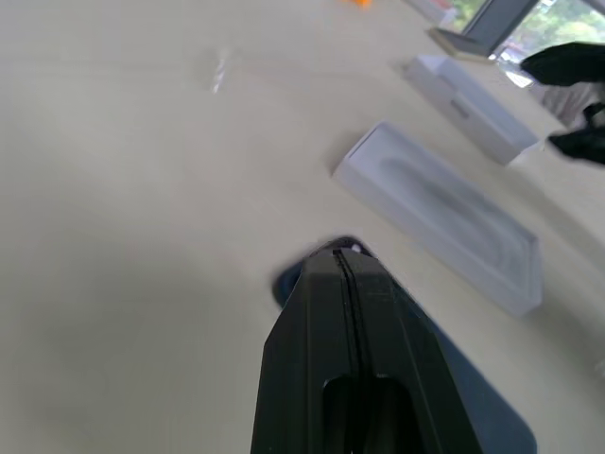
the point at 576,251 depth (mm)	365
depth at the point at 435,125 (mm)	397
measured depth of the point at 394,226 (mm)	262
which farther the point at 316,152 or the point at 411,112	point at 411,112
